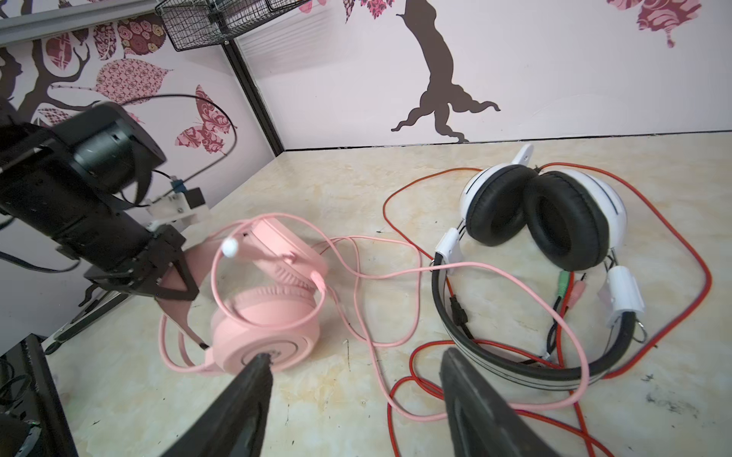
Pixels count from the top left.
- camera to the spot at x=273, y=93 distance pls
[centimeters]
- Its depth is about 82.5 centimeters.
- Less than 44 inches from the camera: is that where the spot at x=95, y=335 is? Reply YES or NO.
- YES.
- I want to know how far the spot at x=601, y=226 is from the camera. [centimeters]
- Somewhere near 22.6 centimeters.
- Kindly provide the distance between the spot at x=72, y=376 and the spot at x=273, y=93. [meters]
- Straight line: 0.760 meters.
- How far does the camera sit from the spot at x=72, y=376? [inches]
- Roughly 15.7 inches from the viewpoint.
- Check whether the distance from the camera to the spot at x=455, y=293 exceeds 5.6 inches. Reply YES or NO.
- YES.
